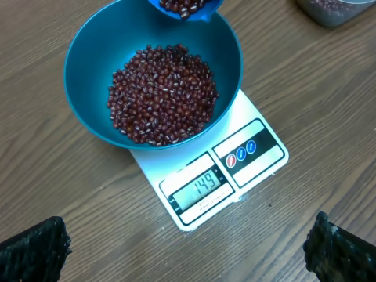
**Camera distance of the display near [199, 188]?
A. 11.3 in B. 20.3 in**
A

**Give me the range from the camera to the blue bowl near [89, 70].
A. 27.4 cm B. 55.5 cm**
A

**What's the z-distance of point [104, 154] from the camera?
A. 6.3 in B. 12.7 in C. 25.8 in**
B

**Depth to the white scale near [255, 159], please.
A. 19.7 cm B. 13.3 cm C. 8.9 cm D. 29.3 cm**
D

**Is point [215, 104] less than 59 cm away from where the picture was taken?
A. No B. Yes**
B

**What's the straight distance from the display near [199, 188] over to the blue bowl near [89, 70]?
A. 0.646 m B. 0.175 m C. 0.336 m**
B

